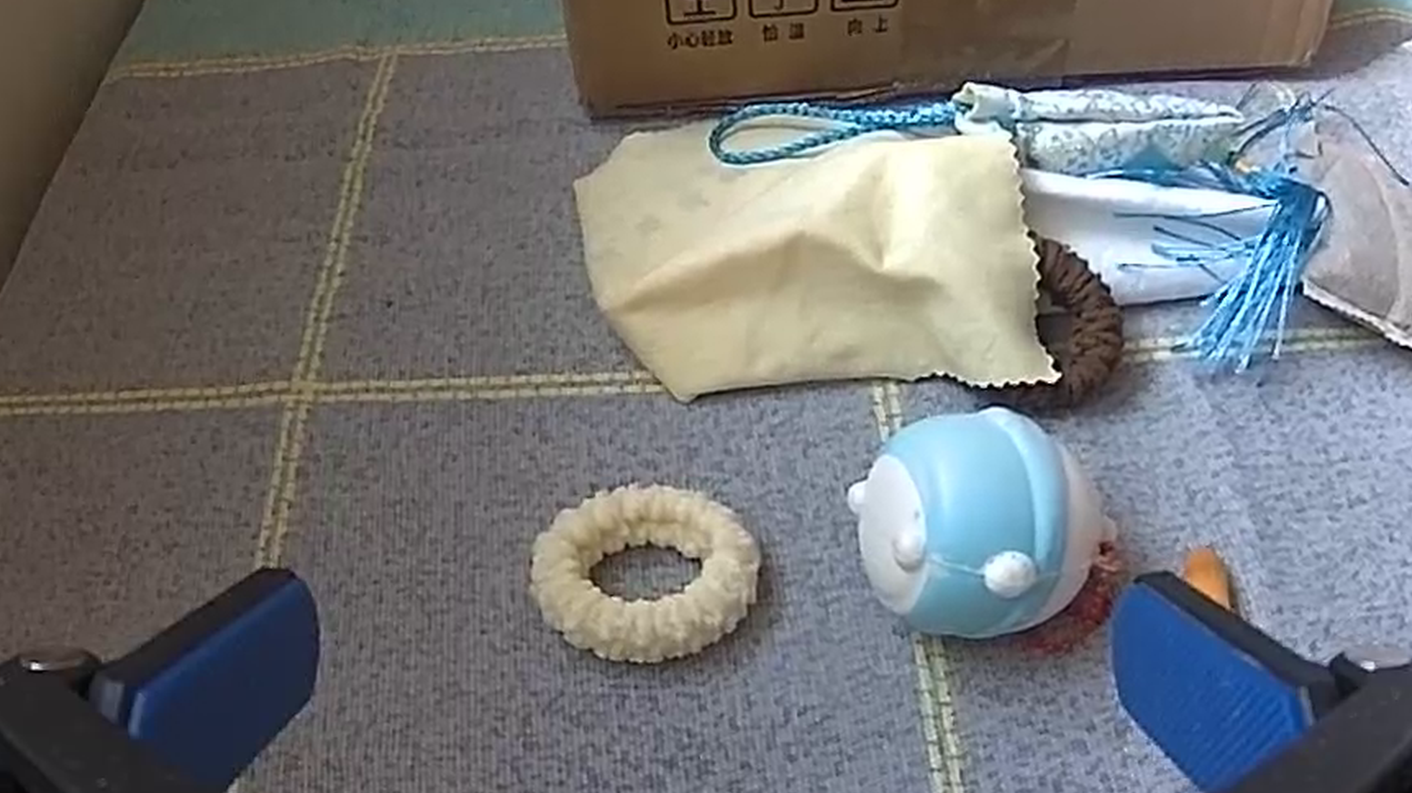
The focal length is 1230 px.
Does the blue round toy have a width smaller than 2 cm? no
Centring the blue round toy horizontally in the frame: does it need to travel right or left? left
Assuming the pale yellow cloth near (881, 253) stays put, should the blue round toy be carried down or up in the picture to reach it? up
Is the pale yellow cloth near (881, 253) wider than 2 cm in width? yes
